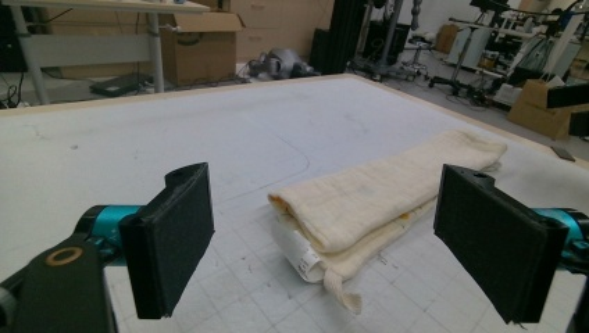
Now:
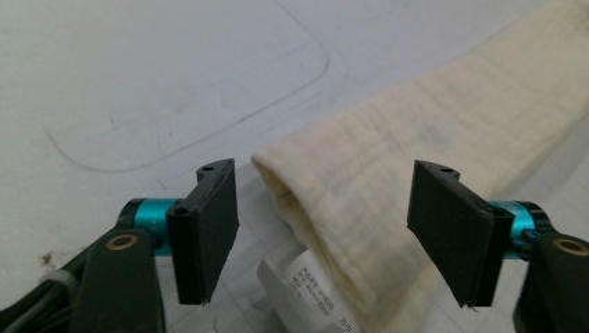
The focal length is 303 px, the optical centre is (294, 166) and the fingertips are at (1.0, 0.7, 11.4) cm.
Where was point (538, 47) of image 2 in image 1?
[433, 152]
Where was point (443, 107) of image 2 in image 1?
[371, 177]
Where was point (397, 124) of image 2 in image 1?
[344, 184]
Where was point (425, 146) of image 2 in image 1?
[360, 193]
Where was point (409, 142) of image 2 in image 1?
[351, 191]
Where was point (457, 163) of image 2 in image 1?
[376, 199]
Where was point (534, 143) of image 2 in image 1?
[420, 189]
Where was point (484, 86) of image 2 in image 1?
[395, 168]
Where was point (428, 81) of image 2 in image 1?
[363, 166]
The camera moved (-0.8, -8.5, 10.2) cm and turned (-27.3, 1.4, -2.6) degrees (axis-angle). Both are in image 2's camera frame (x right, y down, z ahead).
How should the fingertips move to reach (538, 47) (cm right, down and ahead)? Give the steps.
In image 1: (433, 152)
Lens distortion: small
With the camera's turn undone = (433, 152) rotated by (27.3, -1.4, 2.6) degrees = (448, 0)
Parallax in x = 448 − 538 = -90 px
Pixels from centre = 448 − 294 = 154 px
Depth = (focal length × move right − pixels from centre × move ahead) / parallax = (303 × (-0.8) − 154 × 10.2) / (-90) = (-242.4 − 1570.8) / (-90) = -1813.2 / (-90) = 20.1 cm
Right of the camera ≈ 16.4 cm
Down from the camera ≈ -8.0 cm
From the fingertips = (right, down, depth) − fingertips = (16.4, -8.0, 20.1) − (1.0, 0.7, 11.4) = (15.4, -8.7, 8.7) cm
Between the fingers? no
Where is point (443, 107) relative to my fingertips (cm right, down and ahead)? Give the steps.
In image 1: (371, 177)
Lens distortion: small
With the camera's turn undone = (371, 177) rotated by (27.3, -1.4, 2.6) degrees = (373, 28)
Parallax in y = 28 − 107 = -79 px
Pixels from centre = 28 − 166 = -138 px
Depth = (focal length × move down − pixels from centre × move ahead) / parallax = (303 × (-8.5) − (-138) × 10.2) / (-79) = (-2575.5 − (-1407.6)) / (-79) = -1167.9 / (-79) = 14.8 cm
Right of the camera = (x − centre x) × depth / focal length = (443 − 294) × 14.8 / 303 = 7.3 cm
Down from the camera = (y − centre y) × depth / focal length = (107 − 166) × 14.8 / 303 = -2.9 cm
From the fingertips = (right, down, depth) − fingertips = (7.3, -2.9, 14.8) − (1.0, 0.7, 11.4) = (6.3, -3.6, 3.4) cm
Between the fingers? no
